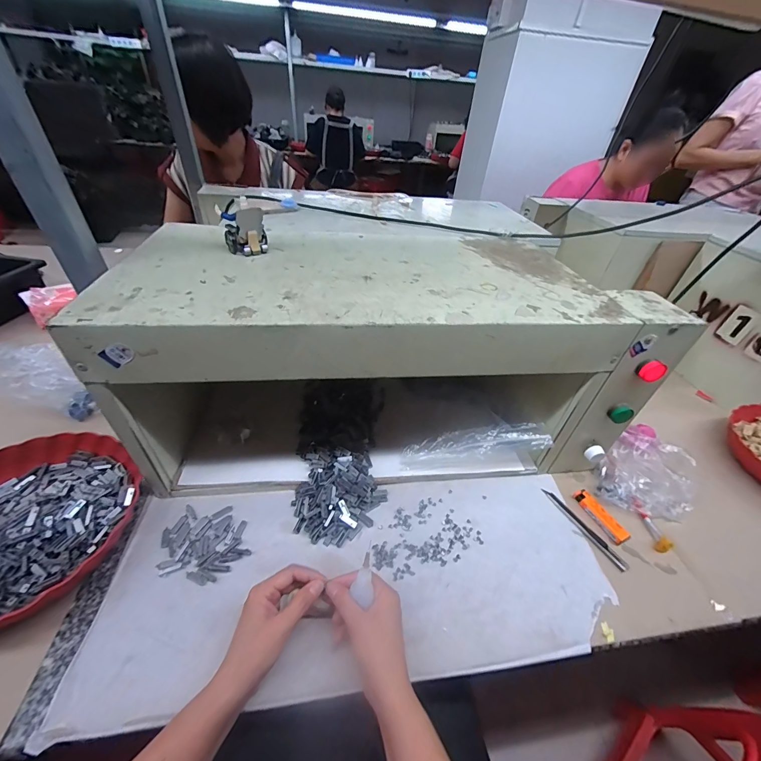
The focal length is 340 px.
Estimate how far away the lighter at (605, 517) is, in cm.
49.4
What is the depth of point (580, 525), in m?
0.483
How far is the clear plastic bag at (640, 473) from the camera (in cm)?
51.1
